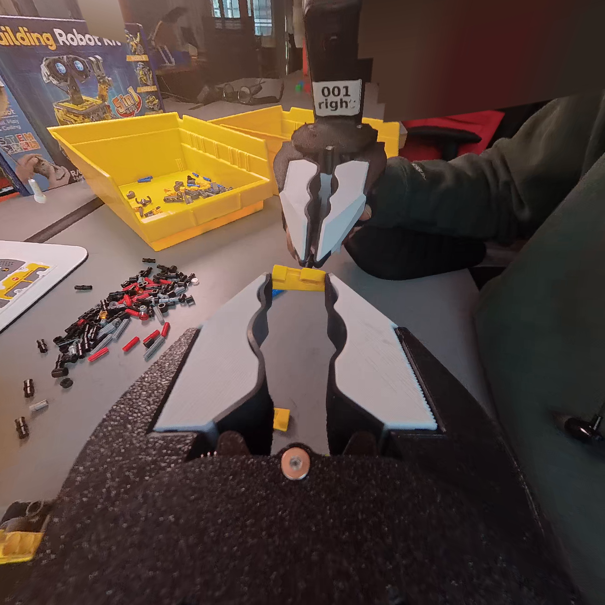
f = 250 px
depth to the kit box at (65,82): 435 millimetres
depth to the surface at (361,182): 185 millimetres
depth to the yellow bin at (124,144): 466 millimetres
depth to the surface at (270,405): 196 millimetres
depth to the surface at (135,509): 45 millimetres
depth to the surface at (13,323): 256 millimetres
depth of the surface at (380,429): 64 millimetres
distant one of the surface at (546,368), the surface at (241,264): the surface at (241,264)
